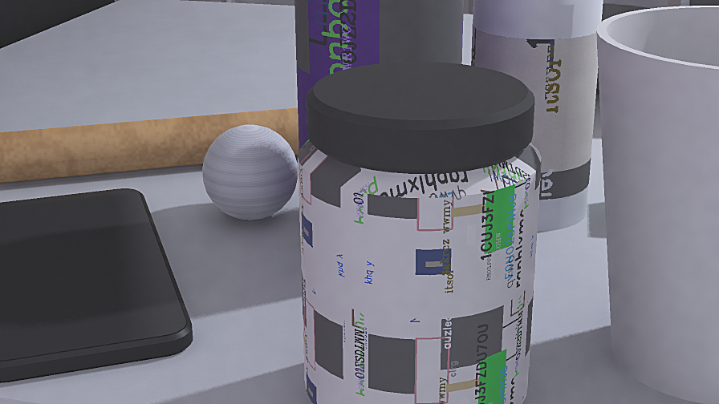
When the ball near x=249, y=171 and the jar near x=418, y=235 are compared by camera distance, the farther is the ball.
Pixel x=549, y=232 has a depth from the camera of 46.4 cm.
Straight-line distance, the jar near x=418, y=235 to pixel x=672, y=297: 9.3 cm.
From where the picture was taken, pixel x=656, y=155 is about 31.0 cm away.
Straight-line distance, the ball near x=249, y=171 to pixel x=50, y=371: 13.5 cm.
